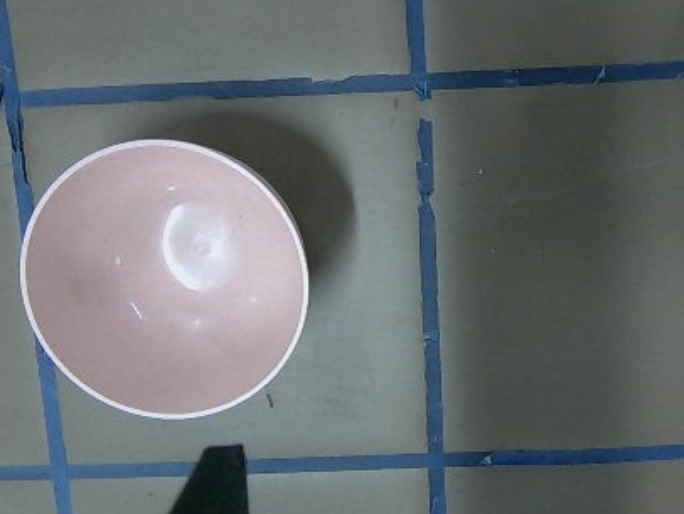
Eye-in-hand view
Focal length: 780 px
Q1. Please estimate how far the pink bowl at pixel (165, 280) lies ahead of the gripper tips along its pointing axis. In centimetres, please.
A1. 29.7 centimetres

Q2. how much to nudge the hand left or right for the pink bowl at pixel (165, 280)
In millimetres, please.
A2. left by 164 millimetres

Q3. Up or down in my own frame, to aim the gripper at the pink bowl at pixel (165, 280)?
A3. down

